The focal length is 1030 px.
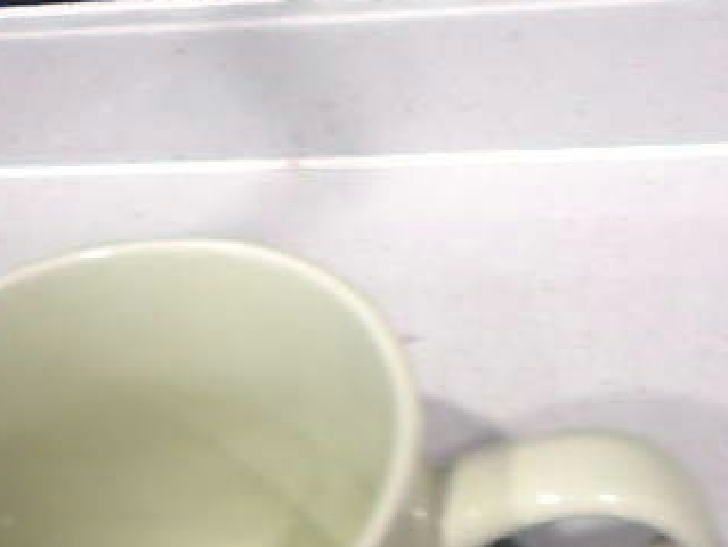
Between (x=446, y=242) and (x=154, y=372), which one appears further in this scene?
(x=446, y=242)

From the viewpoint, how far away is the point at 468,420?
25.0 cm

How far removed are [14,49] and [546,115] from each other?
0.561 feet

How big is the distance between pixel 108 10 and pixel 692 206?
19.2cm

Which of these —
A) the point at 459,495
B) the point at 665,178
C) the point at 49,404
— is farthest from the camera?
the point at 665,178

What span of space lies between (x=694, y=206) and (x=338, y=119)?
11.4cm

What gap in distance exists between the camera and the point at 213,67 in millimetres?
330

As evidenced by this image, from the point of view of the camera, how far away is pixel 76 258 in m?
0.17

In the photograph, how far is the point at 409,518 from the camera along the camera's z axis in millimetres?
125

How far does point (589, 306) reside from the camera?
0.898 feet

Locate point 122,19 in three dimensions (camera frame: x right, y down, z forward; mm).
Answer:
(-76, -80, 331)

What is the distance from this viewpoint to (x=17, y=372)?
0.17m

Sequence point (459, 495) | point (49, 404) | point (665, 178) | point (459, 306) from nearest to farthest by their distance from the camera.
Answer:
point (459, 495) → point (49, 404) → point (459, 306) → point (665, 178)

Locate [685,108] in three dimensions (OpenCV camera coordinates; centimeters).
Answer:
(9.7, -5.0, 30.8)

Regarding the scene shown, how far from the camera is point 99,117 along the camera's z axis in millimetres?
350

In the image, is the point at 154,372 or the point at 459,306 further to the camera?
the point at 459,306

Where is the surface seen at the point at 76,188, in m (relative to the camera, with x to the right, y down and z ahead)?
(-0.097, -0.029, 0.359)

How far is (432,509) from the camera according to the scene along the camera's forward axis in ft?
0.45

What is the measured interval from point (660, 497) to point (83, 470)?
95 mm

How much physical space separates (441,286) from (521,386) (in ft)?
0.15

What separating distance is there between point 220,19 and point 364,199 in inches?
2.78

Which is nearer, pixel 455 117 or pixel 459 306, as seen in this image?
pixel 459 306

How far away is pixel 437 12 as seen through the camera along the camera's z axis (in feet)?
1.00
